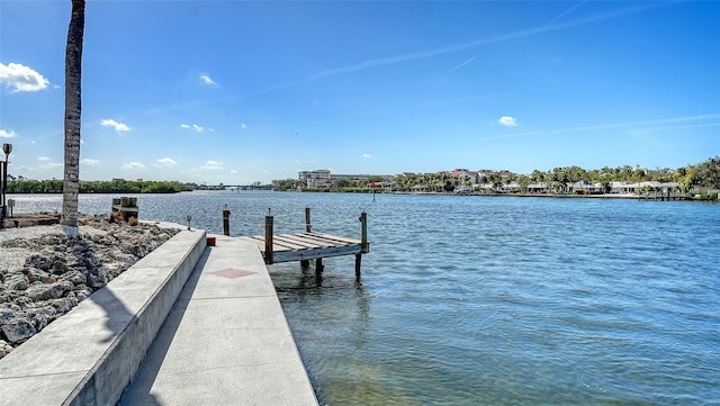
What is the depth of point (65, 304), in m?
4.945
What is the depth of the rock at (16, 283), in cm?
538.7
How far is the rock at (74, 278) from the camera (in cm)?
593.0
